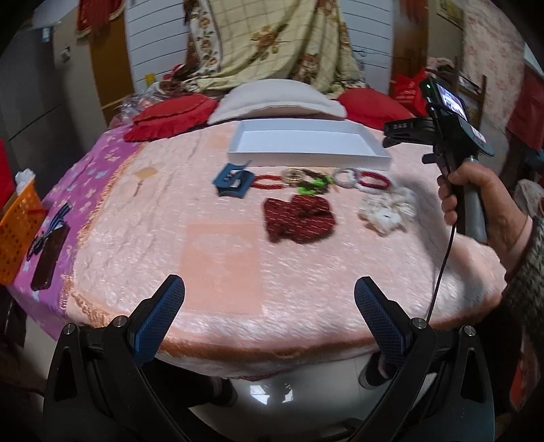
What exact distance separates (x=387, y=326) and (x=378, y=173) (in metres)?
0.386

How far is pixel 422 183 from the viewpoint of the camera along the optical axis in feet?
1.163

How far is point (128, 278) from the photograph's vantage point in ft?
0.724

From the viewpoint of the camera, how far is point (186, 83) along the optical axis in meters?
0.872

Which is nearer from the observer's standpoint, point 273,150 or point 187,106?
point 273,150

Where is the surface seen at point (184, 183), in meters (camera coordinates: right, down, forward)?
(-0.160, -0.074, 0.368)

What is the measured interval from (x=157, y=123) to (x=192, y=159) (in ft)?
0.890

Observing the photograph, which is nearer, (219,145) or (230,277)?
(230,277)

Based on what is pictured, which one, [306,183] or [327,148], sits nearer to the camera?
[306,183]

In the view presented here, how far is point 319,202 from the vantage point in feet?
0.922

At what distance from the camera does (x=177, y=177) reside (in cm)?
38.3

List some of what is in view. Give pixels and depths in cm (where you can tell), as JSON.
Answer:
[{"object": "dark red scrunchie", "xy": [299, 216], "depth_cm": 26.8}, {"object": "blue hair clip", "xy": [233, 179], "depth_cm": 32.7}, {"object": "white scrunchie", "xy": [387, 210], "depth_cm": 25.4}, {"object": "red bead string", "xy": [268, 181]}, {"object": "silver bangle", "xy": [343, 176]}]

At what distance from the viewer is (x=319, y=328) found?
0.184 metres

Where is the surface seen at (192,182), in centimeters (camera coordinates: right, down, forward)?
(-14.3, -7.6, 36.9)

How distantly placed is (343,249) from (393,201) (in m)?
0.109

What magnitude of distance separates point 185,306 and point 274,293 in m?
0.098

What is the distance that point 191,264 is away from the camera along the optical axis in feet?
0.790

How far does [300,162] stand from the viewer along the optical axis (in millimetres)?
380
